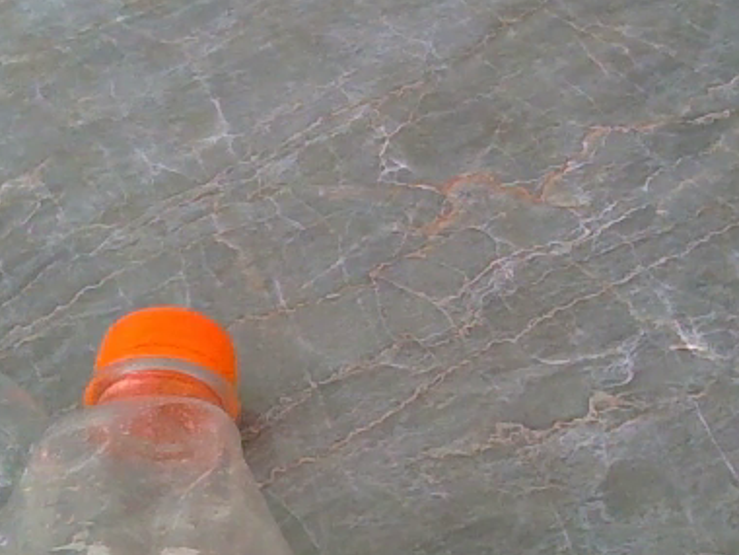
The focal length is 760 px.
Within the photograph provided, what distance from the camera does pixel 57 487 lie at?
122 millimetres

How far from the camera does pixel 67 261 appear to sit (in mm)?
226

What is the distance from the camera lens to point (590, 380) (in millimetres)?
177

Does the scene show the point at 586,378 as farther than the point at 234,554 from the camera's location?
Yes

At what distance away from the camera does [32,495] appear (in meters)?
0.123

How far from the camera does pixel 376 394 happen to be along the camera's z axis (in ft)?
0.598

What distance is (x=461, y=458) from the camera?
16.8cm

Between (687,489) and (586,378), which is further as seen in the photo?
(586,378)

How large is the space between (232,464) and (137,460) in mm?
16

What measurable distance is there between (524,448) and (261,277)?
0.287ft

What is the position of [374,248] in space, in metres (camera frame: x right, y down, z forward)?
(0.002, -0.008, 0.214)

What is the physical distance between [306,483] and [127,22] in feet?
0.729

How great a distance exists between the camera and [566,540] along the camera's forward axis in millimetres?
153

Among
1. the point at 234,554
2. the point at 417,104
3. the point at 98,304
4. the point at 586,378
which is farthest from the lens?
the point at 417,104

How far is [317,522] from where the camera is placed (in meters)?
0.163

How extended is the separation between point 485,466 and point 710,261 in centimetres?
8.4

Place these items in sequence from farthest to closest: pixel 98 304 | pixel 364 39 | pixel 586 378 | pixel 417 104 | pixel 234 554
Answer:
pixel 364 39
pixel 417 104
pixel 98 304
pixel 586 378
pixel 234 554

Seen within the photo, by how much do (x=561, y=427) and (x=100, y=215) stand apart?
0.153 metres

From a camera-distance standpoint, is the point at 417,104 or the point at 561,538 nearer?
the point at 561,538

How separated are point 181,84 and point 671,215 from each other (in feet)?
0.573

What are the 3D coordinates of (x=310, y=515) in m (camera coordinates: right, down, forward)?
(-0.013, 0.052, 0.164)

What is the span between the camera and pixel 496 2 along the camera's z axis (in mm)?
290

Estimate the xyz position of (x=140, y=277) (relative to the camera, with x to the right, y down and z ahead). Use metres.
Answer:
(-0.064, 0.000, 0.219)
